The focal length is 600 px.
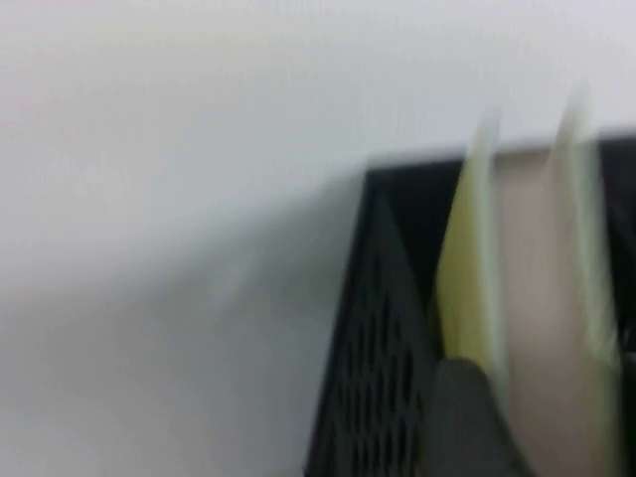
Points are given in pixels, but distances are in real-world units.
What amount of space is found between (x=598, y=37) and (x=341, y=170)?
0.113 meters

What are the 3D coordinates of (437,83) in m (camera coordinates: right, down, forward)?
(0.048, -0.063, 0.233)

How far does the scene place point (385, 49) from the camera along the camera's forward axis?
0.215m

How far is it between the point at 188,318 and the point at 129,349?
0.035 m

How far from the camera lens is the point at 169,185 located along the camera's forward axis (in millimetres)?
237

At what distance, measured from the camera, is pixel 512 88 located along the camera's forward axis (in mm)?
245

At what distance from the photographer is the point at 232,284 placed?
0.966 feet

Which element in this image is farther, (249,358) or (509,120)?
(249,358)

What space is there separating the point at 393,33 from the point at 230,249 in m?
0.120

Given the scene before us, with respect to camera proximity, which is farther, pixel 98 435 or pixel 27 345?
pixel 98 435

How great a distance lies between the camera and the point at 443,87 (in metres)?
0.236

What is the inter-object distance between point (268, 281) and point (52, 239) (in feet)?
0.340

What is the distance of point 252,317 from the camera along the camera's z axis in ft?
1.053

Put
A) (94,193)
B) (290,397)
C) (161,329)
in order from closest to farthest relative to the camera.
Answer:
(94,193)
(161,329)
(290,397)

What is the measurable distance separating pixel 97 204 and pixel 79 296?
0.185 feet

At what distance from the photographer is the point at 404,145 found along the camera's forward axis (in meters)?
0.254

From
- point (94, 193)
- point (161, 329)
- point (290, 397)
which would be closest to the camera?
point (94, 193)

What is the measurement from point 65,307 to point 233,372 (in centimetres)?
11.6

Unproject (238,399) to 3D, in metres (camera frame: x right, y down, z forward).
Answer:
(-0.048, 0.098, 0.384)

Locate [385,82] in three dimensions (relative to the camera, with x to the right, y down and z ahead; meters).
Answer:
(0.027, -0.062, 0.226)

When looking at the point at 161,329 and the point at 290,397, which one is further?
the point at 290,397

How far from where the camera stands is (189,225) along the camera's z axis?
0.256 meters

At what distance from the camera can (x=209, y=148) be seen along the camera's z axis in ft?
0.748
